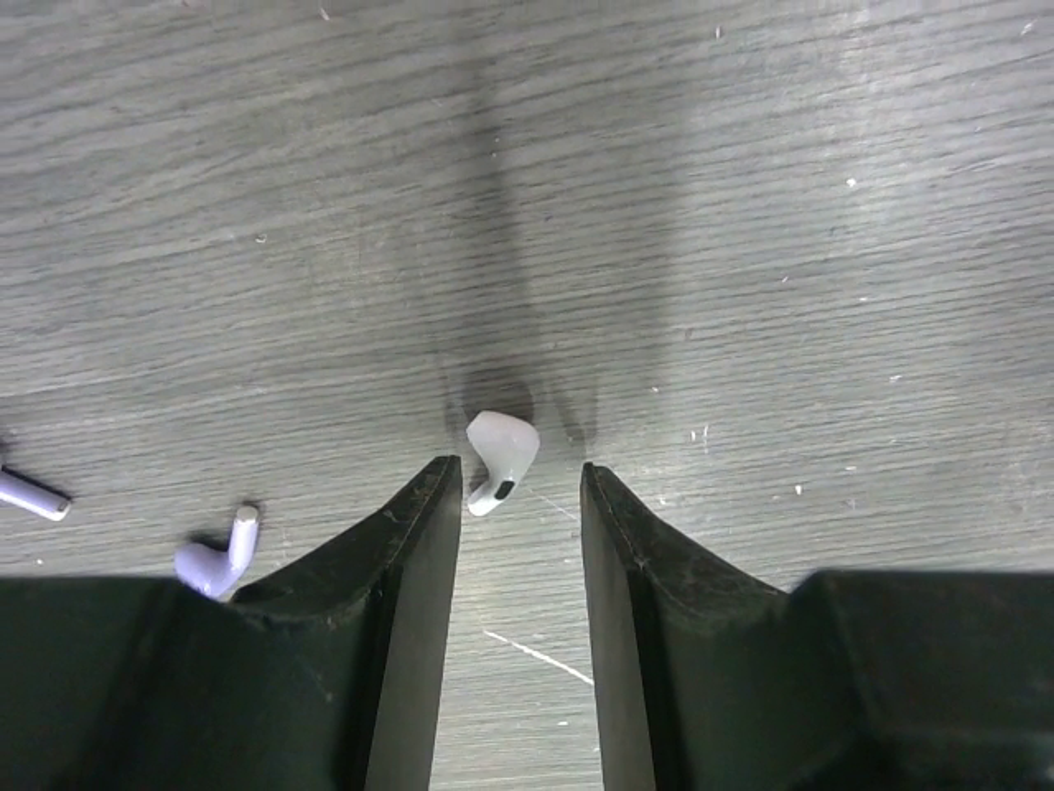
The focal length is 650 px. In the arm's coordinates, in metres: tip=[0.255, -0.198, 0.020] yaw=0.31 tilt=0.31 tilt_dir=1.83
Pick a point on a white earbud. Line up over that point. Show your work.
White earbud: at (506, 440)
Going straight down, the gripper lands at: (517, 463)
Error right in the image ~ -0.002 m
Error up in the image ~ 0.006 m
Image right, in the arm's axes = (cos(yaw), sin(yaw)) = (cos(0.31), sin(0.31)) = (0.952, 0.305)
Image up, in the arm's axes = (-sin(yaw), cos(yaw)) = (-0.305, 0.952)
Move = error right * image right + error up * image up = -0.002 * (0.952, 0.305) + 0.006 * (-0.305, 0.952) = (-0.004, 0.005) m
Target = tip + move = (0.255, -0.198) + (-0.004, 0.005) = (0.251, -0.193) m
Length of the move = sqrt((-0.004)**2 + 0.005**2) = 0.006 m
Lined up before moving (within 0.02 m)? 0.006 < 0.02, so yes
